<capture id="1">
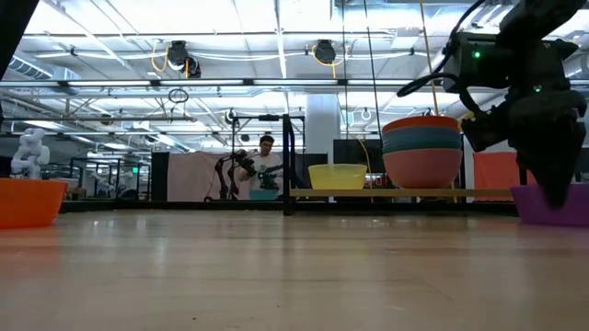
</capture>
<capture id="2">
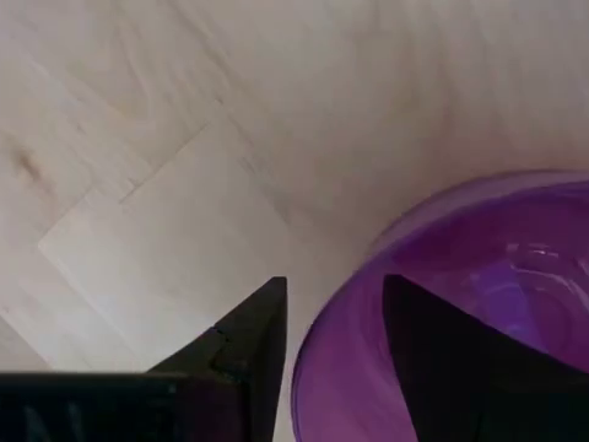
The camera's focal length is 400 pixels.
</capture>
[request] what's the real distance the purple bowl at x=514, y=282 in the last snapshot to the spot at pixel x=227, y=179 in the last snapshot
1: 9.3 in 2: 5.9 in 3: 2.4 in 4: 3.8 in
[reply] 4
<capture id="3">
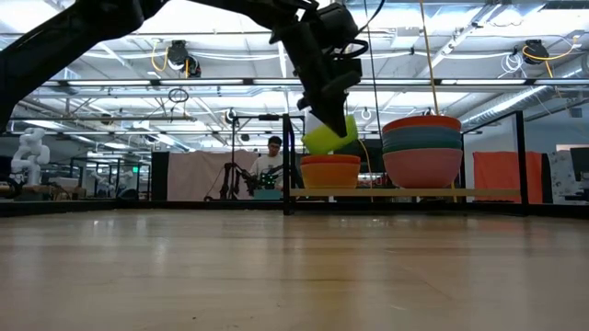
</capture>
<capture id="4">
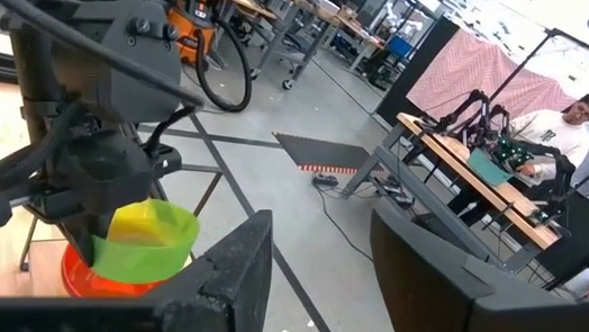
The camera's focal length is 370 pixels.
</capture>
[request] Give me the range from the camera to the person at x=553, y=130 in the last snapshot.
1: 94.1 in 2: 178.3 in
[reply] 1
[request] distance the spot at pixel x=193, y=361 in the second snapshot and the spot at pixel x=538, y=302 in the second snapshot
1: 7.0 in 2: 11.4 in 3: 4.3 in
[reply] 3
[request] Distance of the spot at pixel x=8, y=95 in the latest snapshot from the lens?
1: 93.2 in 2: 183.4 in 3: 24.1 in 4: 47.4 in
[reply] 3
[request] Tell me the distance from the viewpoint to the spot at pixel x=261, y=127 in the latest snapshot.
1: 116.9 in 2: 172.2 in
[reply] 1
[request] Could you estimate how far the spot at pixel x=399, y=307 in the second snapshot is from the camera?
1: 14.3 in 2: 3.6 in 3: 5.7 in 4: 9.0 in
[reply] 2
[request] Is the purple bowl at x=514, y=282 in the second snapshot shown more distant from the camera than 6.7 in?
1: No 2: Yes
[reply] 1
